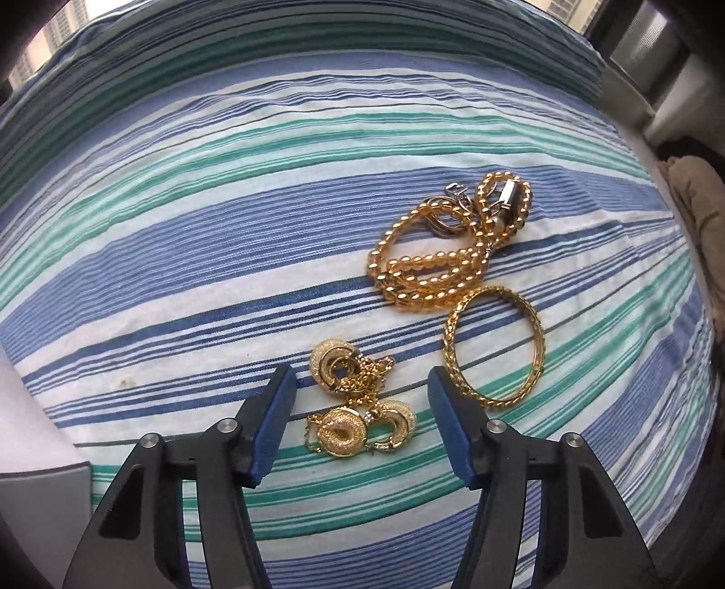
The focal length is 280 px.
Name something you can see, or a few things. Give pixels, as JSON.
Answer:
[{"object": "gold beaded necklace", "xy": [435, 254]}, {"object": "gold bangle", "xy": [496, 347]}]

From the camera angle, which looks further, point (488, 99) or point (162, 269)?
point (488, 99)

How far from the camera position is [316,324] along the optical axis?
132mm

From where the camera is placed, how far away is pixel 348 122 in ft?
0.58

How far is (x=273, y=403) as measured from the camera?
0.09 meters

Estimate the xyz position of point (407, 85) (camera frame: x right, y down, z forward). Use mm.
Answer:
(44, -202, 205)

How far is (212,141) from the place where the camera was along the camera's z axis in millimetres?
161

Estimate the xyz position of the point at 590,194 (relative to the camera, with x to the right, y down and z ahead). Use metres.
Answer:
(0.230, -0.106, 0.196)

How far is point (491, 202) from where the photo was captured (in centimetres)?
15.0

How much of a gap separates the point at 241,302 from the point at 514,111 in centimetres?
31.9

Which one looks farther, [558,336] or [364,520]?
[558,336]

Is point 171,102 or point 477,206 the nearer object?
point 477,206

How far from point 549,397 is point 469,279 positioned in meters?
0.09

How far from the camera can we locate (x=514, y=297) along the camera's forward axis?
0.480 feet

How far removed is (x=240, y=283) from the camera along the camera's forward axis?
0.438 feet

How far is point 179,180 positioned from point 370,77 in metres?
0.19

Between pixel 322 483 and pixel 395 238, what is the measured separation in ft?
0.42

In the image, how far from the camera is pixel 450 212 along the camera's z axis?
15.1 cm
